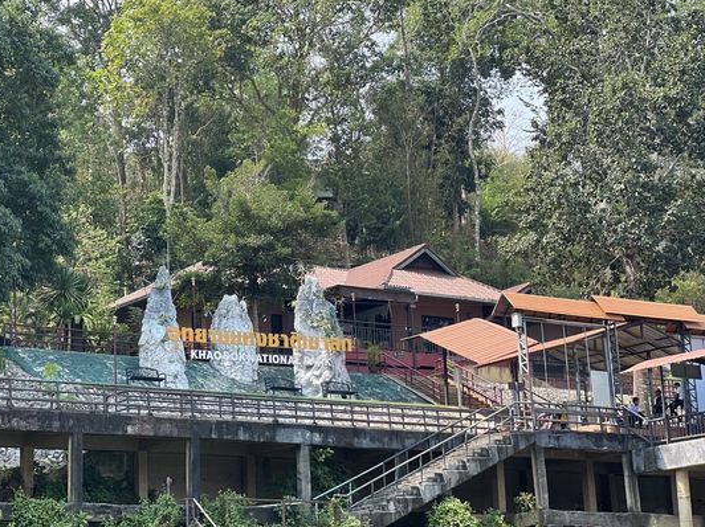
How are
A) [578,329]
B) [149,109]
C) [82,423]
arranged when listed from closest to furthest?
1. [82,423]
2. [578,329]
3. [149,109]

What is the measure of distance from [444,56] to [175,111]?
47.0ft

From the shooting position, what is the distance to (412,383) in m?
55.3

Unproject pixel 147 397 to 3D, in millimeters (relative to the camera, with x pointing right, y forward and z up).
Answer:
(-5116, 39757, -3362)

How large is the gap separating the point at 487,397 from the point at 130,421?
662 inches

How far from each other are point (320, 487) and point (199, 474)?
3.61 meters

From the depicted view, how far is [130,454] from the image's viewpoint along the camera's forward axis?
42.1m

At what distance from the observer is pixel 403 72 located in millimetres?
77734

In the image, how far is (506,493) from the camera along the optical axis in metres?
45.4

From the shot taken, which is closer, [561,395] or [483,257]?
[561,395]

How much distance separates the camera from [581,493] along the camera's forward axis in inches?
1839

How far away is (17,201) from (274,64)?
27.3 metres

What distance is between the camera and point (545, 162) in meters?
61.1

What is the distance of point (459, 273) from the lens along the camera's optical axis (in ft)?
226

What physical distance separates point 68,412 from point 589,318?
1499cm

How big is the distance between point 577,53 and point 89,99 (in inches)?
1003

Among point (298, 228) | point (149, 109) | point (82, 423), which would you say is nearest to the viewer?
point (82, 423)

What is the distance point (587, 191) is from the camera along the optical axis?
58797 millimetres

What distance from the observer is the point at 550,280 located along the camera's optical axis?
61305mm

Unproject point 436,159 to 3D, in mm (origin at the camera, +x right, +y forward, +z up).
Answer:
(4001, 75795, 4947)

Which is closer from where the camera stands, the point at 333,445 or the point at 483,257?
the point at 333,445

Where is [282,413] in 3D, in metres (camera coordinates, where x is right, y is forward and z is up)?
(-1.85, 42.48, -4.01)
